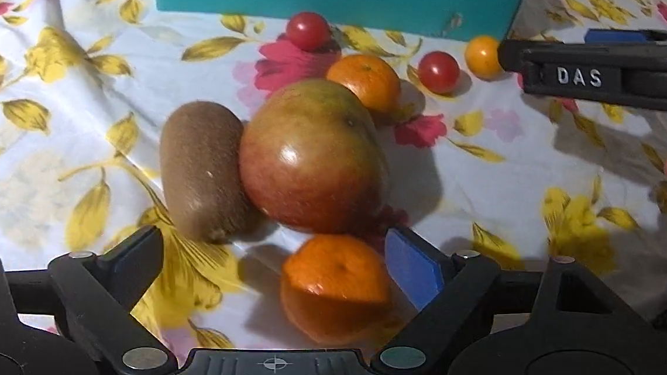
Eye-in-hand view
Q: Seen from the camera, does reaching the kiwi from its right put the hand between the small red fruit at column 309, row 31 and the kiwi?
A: Yes
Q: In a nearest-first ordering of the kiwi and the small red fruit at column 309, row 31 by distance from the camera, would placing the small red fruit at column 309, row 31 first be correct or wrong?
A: Wrong
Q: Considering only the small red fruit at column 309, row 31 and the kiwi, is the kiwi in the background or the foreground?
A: The foreground
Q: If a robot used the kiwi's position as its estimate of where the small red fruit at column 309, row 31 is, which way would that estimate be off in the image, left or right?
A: Left
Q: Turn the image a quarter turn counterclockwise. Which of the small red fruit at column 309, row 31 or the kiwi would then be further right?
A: The kiwi
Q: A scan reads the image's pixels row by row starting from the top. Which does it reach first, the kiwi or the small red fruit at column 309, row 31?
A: The small red fruit
